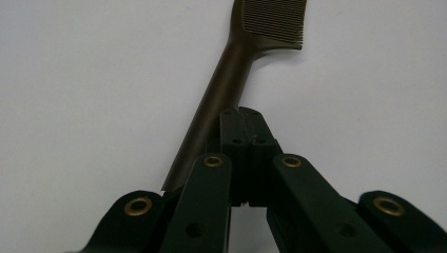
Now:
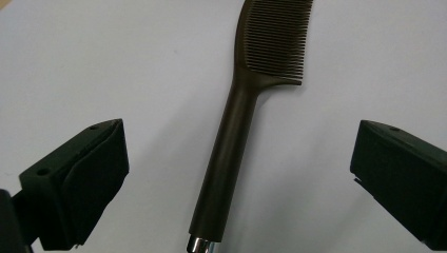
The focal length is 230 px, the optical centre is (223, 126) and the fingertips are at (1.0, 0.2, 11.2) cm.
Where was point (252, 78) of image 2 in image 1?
[249, 39]
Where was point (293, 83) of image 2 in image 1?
[292, 48]
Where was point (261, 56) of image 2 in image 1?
[260, 19]
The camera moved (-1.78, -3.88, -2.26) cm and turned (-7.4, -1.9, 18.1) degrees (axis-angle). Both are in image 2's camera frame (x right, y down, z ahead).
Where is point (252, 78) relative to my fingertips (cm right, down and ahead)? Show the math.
Match in image 1: (249, 39)
Lens distortion: small
With the camera's turn undone = (249, 39) rotated by (7.4, 1.9, -18.1) degrees = (223, -2)
Shift in y = -2 - 78 = -80 px
Pixels from centre = -2 - 126 = -128 px
Depth = (focal length * move down - pixels from centre * move ahead) / shift = (230 * (-3.88) - (-128) * (-2.26)) / (-80) = (-892.4 - 289.28) / (-80) = -1181.68 / (-80) = 14.8 cm
Right of the camera = (x - centre x) * depth / focal length = (252 - 223) * 14.8 / 230 = 1.9 cm
Down from the camera = (y - centre y) * depth / focal length = (78 - 126) * 14.8 / 230 = -3.1 cm
From the fingertips = (right, down, depth) - fingertips = (1.9, -3.1, 14.8) - (1.0, 0.2, 11.2) = (0.9, -3.3, 3.6) cm
Between the fingers? no
